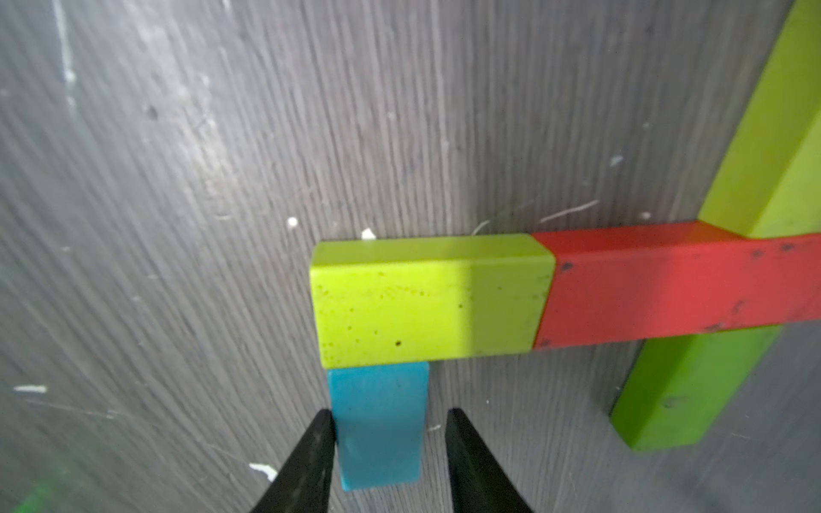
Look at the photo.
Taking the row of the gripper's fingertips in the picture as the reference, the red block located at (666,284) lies above it.
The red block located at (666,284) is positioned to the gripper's right.
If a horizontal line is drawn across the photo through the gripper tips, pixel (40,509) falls below it.
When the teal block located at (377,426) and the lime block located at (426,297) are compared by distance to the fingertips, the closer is the teal block.
